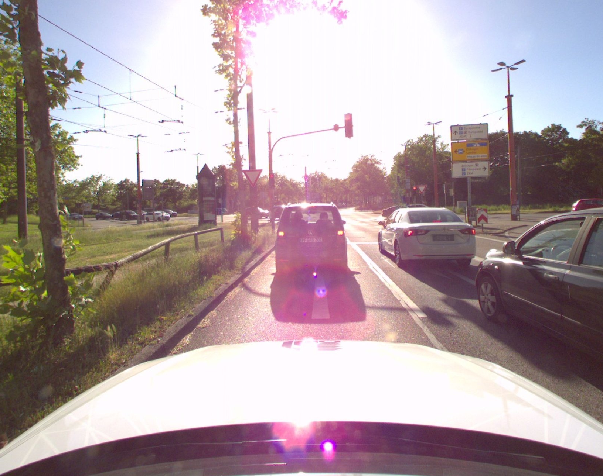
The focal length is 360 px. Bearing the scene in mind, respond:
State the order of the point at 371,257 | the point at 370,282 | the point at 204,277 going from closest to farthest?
the point at 204,277, the point at 370,282, the point at 371,257

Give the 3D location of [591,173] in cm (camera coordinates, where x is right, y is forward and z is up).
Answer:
(4926, 5956, 1083)

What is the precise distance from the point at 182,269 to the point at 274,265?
8.32 ft

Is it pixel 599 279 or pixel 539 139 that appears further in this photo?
pixel 539 139

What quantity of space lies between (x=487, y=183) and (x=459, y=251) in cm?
6492

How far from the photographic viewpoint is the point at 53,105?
369 cm

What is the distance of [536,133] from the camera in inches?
2625

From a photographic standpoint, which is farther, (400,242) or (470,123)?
(470,123)

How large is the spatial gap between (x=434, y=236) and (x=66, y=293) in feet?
23.2

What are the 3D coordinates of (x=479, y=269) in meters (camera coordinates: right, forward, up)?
(2.48, 5.02, -0.43)

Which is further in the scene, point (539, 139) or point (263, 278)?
point (539, 139)

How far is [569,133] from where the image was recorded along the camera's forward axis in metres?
62.8

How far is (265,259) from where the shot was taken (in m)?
10.5

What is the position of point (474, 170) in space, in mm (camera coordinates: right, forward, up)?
(10625, 21641, 4104)

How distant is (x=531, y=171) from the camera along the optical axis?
59485mm

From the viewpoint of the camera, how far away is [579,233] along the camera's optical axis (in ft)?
11.0

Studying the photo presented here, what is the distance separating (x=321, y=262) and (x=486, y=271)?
158 inches

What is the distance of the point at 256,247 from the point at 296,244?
4.32 meters

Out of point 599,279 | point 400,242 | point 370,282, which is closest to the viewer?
point 599,279

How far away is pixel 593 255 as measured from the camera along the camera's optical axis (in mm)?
3392

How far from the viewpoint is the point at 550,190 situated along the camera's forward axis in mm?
61673

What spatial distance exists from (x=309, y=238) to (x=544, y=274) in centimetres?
515

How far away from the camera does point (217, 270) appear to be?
7596mm
